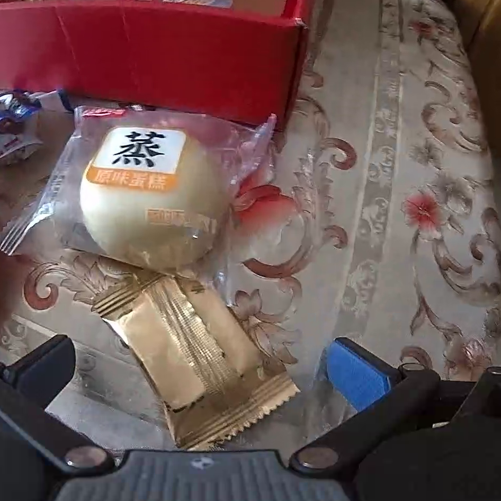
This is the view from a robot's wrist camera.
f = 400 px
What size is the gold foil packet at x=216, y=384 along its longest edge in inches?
3
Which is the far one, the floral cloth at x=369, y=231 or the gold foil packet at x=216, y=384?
floral cloth
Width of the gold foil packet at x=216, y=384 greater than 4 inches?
no
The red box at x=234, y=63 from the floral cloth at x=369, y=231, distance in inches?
4
